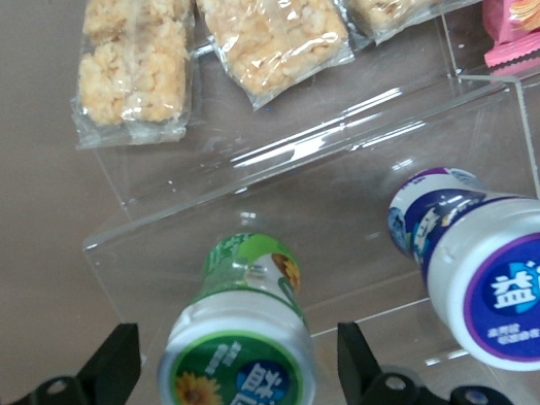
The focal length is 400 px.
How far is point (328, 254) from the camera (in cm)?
30.2
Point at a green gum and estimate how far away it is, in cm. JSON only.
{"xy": [246, 353], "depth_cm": 13.0}
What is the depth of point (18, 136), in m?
0.289
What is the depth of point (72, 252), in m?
0.311
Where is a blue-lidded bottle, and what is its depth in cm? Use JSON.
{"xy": [494, 262], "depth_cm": 11.9}
